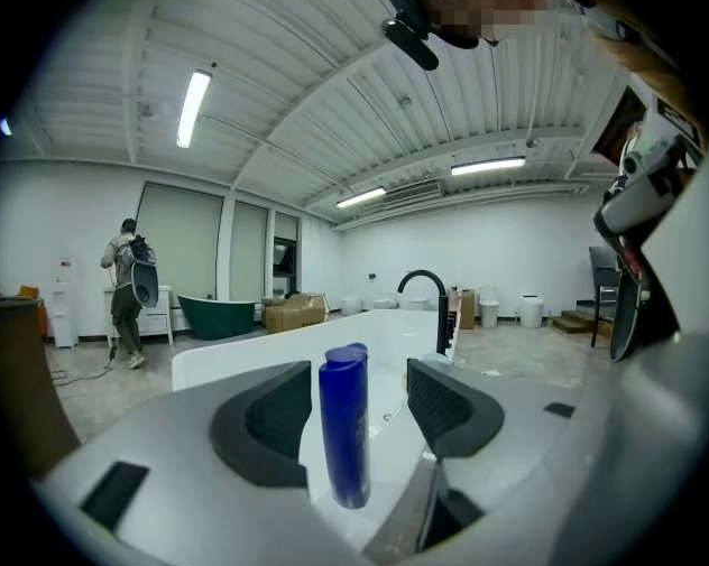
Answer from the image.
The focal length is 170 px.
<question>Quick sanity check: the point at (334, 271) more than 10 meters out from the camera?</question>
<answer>no</answer>
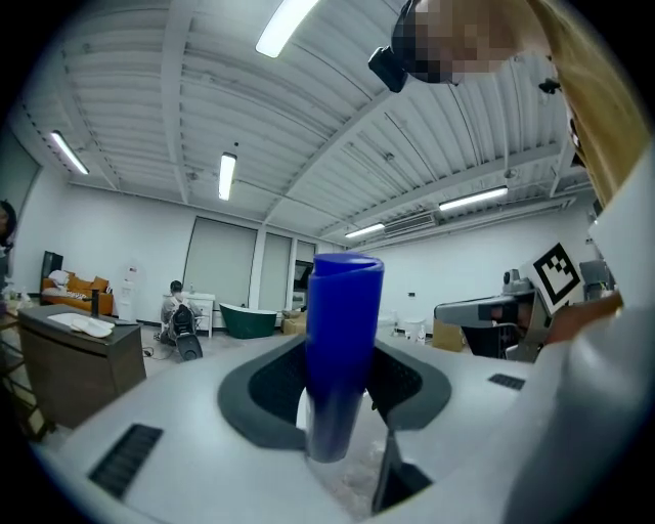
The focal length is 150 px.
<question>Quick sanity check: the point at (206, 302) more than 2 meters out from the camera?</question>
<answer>yes</answer>
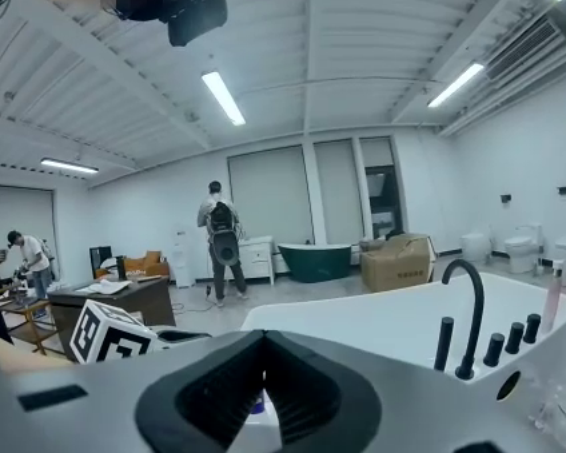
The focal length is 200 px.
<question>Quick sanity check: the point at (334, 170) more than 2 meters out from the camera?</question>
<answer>yes</answer>
